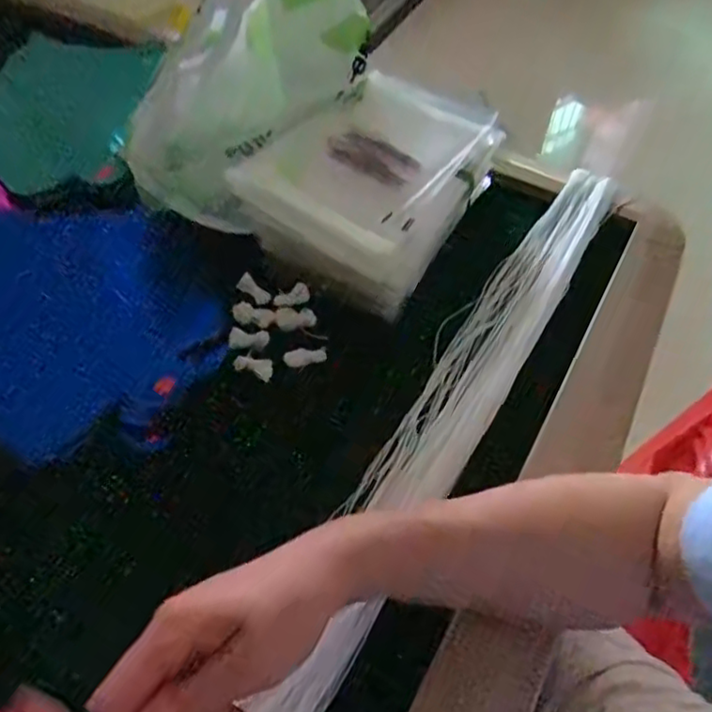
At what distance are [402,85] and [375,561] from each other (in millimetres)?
436

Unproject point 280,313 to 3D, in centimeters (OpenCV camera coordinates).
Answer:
(-6.1, -3.5, 52.2)

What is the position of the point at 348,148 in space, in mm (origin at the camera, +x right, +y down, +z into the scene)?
(-6, -175, 543)

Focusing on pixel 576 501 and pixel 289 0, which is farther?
pixel 289 0

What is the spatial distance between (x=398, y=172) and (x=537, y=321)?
0.174m

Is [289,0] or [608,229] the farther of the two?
[608,229]

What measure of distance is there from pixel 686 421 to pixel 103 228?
2.717ft

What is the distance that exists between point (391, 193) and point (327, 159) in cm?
6.8

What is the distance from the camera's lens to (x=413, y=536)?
34.0 centimetres

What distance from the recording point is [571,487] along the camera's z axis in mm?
377

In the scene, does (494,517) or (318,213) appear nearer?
(494,517)

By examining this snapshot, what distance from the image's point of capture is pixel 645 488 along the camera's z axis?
37.4 cm

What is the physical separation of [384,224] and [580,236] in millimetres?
207

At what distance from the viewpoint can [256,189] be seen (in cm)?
49.2

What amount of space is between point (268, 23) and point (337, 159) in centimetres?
15.4

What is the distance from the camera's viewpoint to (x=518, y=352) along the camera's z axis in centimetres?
54.0

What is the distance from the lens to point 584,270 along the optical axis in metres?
0.644

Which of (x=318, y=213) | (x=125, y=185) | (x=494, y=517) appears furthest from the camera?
(x=125, y=185)

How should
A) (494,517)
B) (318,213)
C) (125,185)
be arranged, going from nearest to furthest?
(494,517) → (318,213) → (125,185)

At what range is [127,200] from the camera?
0.547m

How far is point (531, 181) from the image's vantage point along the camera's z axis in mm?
627

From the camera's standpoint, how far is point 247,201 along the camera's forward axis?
502 millimetres

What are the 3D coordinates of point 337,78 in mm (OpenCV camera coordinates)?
(-17, -251, 582)
